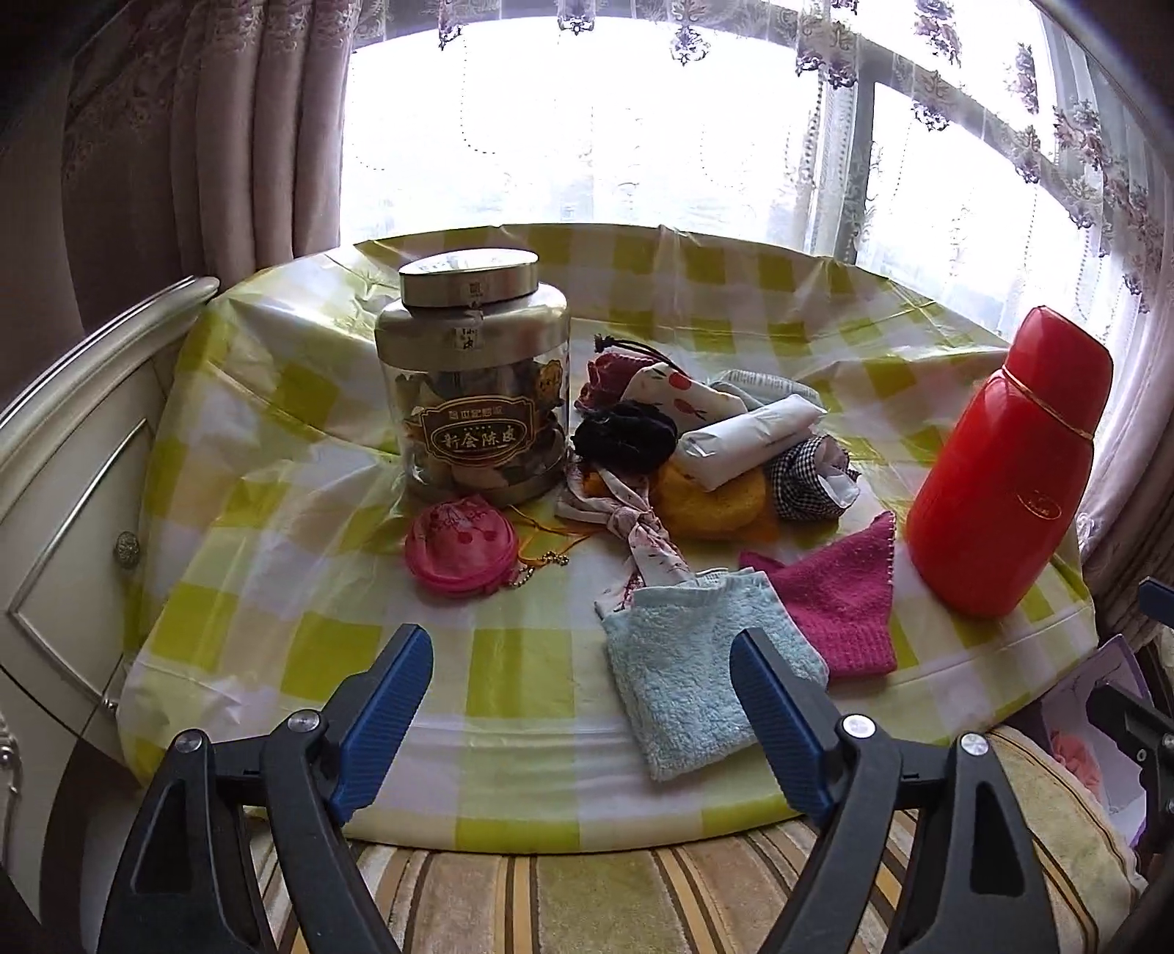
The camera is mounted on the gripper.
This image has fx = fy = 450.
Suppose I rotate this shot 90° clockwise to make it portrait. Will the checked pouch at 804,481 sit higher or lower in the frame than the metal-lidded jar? lower
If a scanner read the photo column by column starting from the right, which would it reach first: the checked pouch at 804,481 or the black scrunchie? the checked pouch
